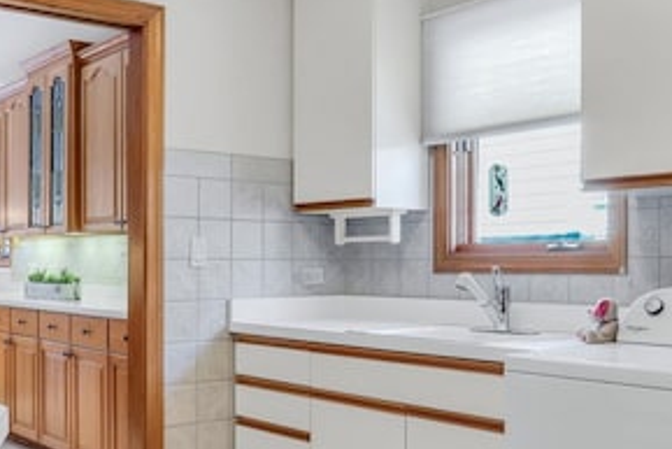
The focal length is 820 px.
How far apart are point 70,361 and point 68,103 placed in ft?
4.66

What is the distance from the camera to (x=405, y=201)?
10.6ft

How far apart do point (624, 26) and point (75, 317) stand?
2835mm

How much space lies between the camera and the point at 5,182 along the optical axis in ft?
17.6

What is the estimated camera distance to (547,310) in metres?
2.88

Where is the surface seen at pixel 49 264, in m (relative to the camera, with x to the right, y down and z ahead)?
(-1.97, 0.27, 5.53)

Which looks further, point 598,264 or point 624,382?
point 598,264

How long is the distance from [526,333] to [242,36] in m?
1.62

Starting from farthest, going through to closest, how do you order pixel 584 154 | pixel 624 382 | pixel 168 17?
pixel 168 17, pixel 584 154, pixel 624 382

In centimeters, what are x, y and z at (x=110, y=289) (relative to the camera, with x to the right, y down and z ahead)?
(-133, 38, 475)

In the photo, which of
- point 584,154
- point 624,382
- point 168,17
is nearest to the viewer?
point 624,382

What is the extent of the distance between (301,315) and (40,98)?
7.95 ft

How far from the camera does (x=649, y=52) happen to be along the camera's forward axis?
2305mm

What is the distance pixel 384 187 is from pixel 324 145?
33 centimetres

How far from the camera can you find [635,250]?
106 inches

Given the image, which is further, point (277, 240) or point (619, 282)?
point (277, 240)

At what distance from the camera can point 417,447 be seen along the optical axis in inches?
99.6

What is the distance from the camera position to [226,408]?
3258mm

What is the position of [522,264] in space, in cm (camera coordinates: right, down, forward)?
(66, 14, 300)

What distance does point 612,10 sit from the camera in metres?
2.38

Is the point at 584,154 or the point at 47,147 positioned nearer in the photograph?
the point at 584,154

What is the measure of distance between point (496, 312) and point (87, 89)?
2610 millimetres

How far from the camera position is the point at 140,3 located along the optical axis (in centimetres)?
307
